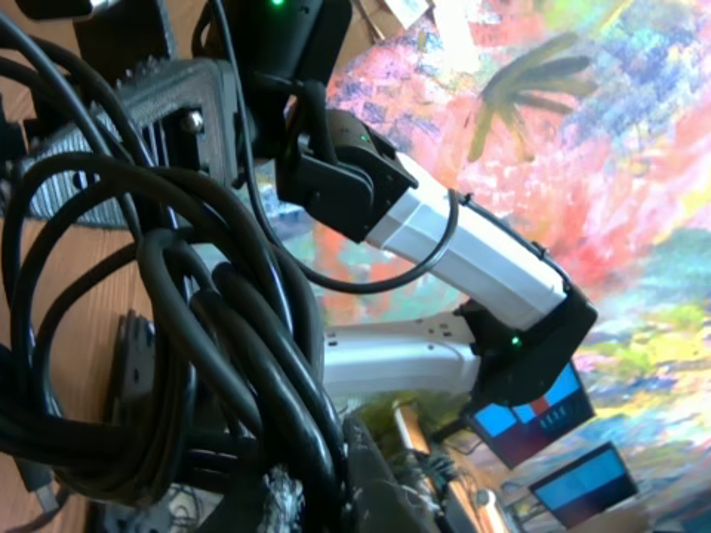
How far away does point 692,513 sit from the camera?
10.677 ft

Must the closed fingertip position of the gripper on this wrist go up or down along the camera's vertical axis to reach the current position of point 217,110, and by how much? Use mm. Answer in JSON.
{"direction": "up", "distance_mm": 91}

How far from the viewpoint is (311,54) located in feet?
0.900

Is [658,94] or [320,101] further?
[658,94]

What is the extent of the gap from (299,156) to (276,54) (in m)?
0.057

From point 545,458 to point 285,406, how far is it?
2.088m

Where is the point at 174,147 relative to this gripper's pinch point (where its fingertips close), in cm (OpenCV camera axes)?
(-5.9, -7.7, 7.5)

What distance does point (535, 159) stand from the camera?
3.526ft

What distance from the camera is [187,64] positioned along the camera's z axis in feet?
0.531

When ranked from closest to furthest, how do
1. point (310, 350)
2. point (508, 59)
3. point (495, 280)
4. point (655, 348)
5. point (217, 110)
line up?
point (310, 350) < point (217, 110) < point (495, 280) < point (508, 59) < point (655, 348)

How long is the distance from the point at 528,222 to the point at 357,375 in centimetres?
91.4

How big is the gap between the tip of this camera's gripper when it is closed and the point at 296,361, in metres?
0.021

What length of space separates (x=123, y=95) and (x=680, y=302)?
1.841 metres

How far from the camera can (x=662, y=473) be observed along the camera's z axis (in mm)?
2735

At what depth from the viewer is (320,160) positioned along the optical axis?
0.950 ft

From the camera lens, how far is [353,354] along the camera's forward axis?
0.410m

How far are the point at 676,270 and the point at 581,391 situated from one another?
1.541 ft

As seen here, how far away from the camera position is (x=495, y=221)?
38.1 cm

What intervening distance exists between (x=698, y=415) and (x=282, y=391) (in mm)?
2795

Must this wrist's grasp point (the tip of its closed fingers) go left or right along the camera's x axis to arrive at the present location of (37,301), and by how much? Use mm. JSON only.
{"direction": "left", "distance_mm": 302}

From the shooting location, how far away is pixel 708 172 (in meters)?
1.230

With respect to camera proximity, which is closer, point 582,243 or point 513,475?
point 582,243

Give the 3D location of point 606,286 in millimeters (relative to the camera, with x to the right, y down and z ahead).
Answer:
(737, 59, 1461)

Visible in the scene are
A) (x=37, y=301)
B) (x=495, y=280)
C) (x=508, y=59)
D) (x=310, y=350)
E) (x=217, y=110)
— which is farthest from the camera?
(x=508, y=59)

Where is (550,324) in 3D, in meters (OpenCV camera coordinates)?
(0.161, 0.049, 0.409)

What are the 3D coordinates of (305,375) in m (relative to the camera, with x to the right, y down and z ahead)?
(-0.009, 0.019, 0.082)

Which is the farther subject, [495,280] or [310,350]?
[495,280]
